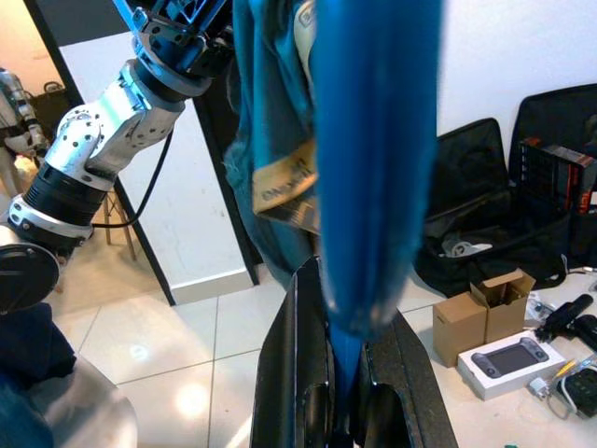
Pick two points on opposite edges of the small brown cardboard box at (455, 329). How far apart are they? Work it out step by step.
True size: about 13.1 cm
Opposite edges: (433, 329), (484, 329)
Size in pixels = 484 - 433 = 51 px
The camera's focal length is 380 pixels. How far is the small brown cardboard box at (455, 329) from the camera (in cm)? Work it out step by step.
Depth = focal length * true size / size in pixels = 380 * 13.1 / 51 = 97.6 cm
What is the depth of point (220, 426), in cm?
105.3
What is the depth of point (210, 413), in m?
1.093
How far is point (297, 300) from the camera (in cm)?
8.0
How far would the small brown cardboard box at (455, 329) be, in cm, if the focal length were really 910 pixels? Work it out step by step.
Depth = focal length * true size / size in pixels = 910 * 13.1 / 51 = 233.7 cm
